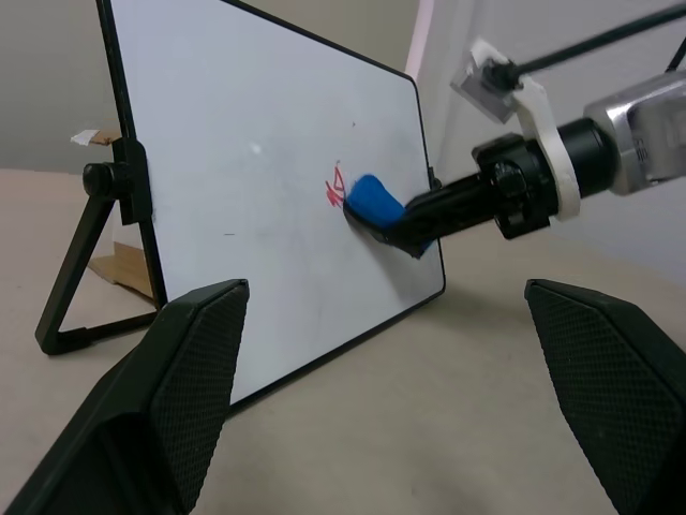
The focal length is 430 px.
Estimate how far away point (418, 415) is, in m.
0.218
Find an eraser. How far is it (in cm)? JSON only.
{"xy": [372, 202], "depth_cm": 27.5}
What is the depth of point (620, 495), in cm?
7.0
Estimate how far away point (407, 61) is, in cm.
102.6
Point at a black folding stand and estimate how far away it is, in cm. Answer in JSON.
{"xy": [80, 241], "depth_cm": 17.5}
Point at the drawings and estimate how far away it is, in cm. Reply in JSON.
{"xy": [334, 189], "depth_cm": 26.6}
